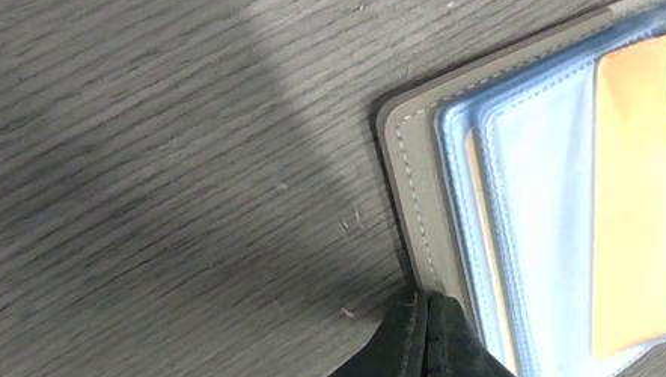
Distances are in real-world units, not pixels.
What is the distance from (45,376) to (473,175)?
0.089 meters

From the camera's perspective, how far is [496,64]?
0.129 meters

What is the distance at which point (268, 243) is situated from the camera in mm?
128

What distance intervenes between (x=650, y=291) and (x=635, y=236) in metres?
0.021

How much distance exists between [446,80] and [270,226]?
0.044 metres

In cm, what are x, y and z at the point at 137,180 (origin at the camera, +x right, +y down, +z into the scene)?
(-3.2, -0.1, 11.4)

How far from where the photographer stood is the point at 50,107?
0.105 metres

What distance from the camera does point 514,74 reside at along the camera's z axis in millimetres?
130

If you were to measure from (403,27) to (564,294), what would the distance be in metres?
0.080

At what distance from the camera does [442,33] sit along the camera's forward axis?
124 millimetres

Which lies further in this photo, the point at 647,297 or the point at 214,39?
the point at 647,297

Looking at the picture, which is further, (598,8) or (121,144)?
(598,8)

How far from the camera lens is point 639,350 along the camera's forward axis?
0.587 ft

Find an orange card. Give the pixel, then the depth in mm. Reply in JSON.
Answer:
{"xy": [639, 195], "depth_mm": 151}

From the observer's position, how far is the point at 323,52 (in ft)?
0.382

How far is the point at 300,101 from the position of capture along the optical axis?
0.119 meters

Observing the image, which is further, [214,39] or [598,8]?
[598,8]

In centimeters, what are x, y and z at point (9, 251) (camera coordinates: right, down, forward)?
(-5.0, 1.0, 11.1)
